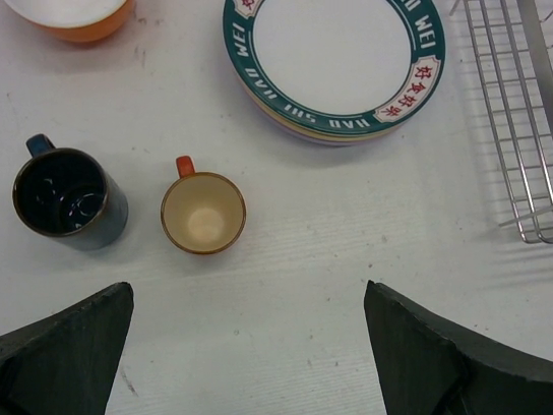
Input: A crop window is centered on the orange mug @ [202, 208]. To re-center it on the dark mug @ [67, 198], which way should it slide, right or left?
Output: left
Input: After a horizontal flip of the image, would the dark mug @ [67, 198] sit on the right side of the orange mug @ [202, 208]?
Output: yes
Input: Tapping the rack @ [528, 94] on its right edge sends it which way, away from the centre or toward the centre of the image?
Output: toward the centre
